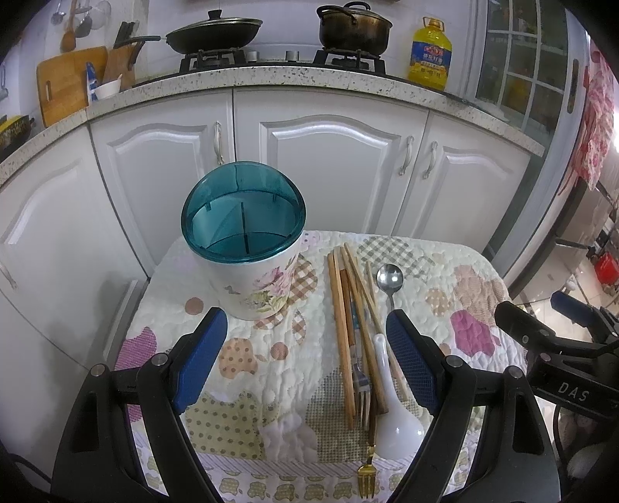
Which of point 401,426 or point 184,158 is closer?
point 401,426

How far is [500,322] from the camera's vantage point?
118 mm

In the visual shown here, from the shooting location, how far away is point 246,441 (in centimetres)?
16.7

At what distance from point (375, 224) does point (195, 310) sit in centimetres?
54.8

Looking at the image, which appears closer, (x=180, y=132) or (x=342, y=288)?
(x=342, y=288)

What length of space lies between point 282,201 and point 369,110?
0.354 metres

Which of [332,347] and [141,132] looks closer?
[332,347]

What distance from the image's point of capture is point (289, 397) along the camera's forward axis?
0.205m

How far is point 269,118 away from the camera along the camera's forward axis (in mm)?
455

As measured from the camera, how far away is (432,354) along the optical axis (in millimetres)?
76

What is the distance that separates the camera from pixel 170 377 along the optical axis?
0.065 meters

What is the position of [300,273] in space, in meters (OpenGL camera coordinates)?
(-0.007, -0.028, -0.324)

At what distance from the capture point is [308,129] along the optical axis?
477mm

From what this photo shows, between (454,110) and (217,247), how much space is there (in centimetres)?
56.2

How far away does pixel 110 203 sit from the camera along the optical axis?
0.561 metres

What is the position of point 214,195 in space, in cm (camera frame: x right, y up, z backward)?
(-10.2, 6.3, -24.6)

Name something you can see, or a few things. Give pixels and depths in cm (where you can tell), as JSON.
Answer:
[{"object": "upright utensil holder", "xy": [252, 271], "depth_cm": 19.3}, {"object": "metal spoon", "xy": [390, 281], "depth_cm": 30.7}, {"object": "silver fork", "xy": [361, 383], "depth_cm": 21.7}, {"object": "gold fork", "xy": [366, 476]}, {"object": "small bench", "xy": [457, 271], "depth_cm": 34.5}, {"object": "white soup spoon", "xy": [395, 422], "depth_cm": 18.5}]

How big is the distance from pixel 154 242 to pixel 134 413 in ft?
2.197
